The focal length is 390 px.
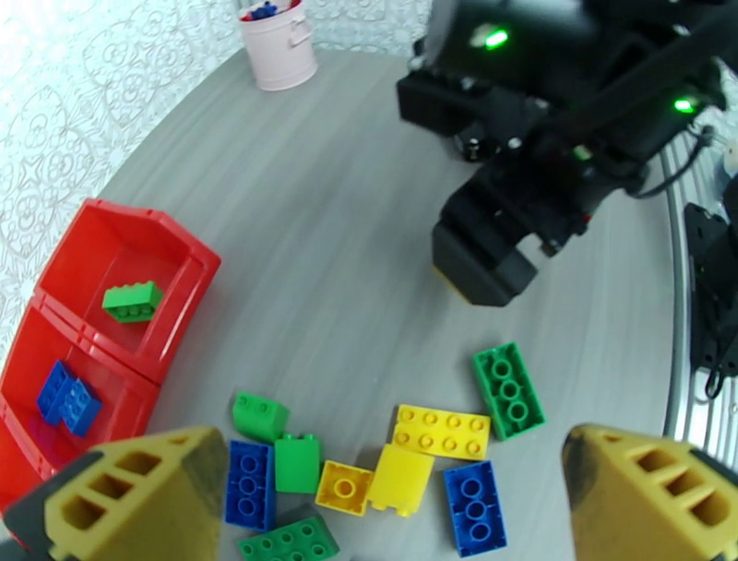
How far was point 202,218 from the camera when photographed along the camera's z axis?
368 mm

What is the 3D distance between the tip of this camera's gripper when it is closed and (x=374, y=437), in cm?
17.5

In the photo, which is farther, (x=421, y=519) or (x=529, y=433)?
(x=529, y=433)

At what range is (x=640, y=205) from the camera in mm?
337

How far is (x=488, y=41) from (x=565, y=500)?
277mm

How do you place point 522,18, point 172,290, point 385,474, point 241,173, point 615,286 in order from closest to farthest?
point 522,18 → point 385,474 → point 172,290 → point 615,286 → point 241,173

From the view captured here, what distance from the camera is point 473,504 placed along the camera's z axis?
20.9 centimetres

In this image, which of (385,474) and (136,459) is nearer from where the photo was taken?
(136,459)

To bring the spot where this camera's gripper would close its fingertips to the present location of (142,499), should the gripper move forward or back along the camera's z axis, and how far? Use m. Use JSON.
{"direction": "back", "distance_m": 0.039}

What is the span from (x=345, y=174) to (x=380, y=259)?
108 mm

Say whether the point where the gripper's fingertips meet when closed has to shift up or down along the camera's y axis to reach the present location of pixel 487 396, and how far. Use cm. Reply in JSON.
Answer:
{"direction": "down", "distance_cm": 3.6}

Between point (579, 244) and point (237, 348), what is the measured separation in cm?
31.1

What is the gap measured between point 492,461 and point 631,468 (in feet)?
0.647

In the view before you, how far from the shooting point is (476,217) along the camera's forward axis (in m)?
0.196

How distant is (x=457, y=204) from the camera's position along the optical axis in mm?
196

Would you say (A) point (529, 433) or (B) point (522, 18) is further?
(A) point (529, 433)

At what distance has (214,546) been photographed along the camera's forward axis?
0.075 metres

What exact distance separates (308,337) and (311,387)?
0.041 meters

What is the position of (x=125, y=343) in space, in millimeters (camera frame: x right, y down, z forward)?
(-248, 70, 296)

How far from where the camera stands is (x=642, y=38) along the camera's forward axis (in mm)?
92

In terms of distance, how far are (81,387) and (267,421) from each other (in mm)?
203

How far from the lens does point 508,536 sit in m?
0.205

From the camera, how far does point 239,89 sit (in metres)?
0.498

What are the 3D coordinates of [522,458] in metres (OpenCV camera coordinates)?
(0.096, 0.132, 0.234)

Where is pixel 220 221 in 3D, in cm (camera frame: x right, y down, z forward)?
(-16.8, -4.9, 36.3)

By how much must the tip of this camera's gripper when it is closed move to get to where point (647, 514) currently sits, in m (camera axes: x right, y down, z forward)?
(0.049, 0.000, -0.042)

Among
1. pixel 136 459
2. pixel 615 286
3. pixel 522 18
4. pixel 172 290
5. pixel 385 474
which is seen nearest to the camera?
pixel 136 459
